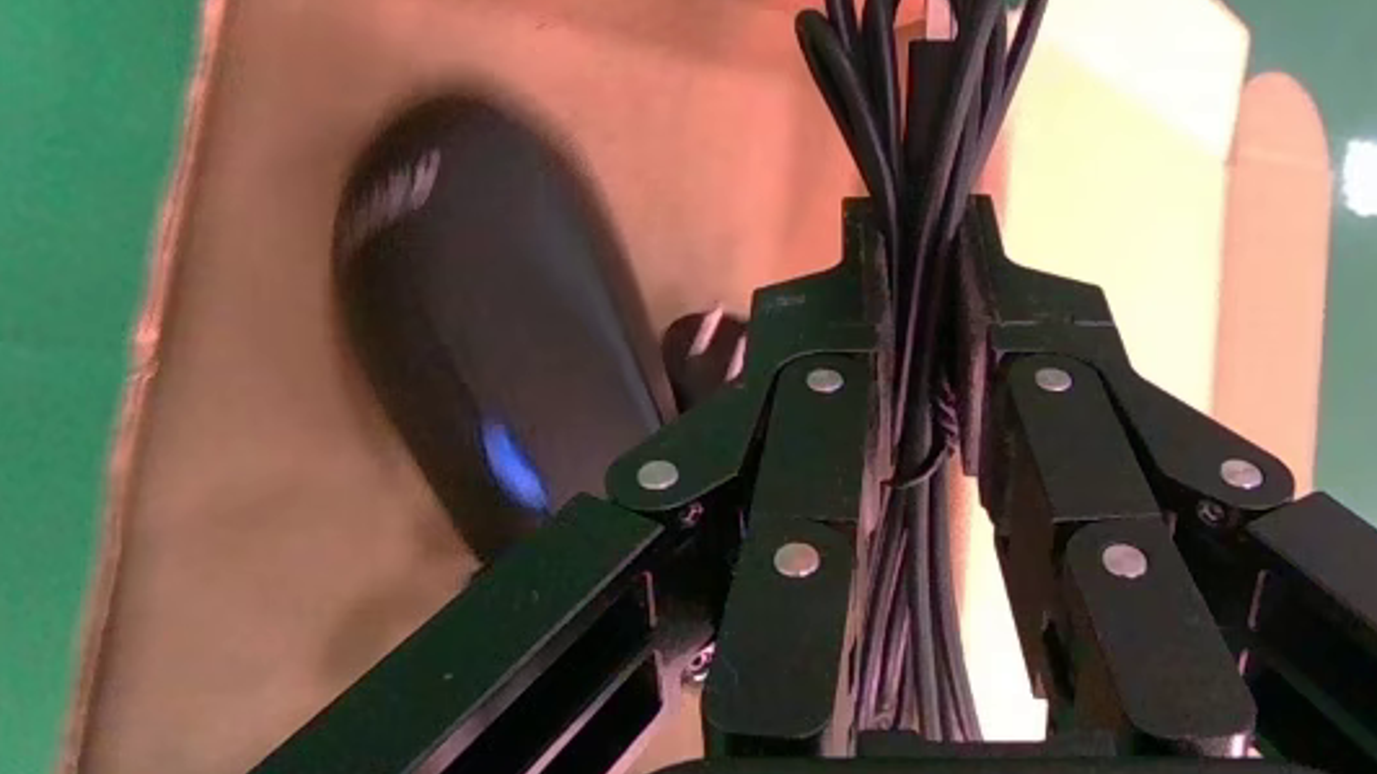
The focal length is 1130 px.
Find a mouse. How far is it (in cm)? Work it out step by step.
Pixel: (506, 353)
Edges: (369, 382), (615, 234)
Size in the image = √((615 − 369)² + (382 − 234)²) = 287 px
Real size ≈ 6.3 cm
Distance from the camera = focal length × real size / size in the image = 1130 × 6.3 / 287 = 24.8 cm
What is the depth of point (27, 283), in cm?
21.5
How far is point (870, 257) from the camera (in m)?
0.138
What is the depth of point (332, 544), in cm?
24.1
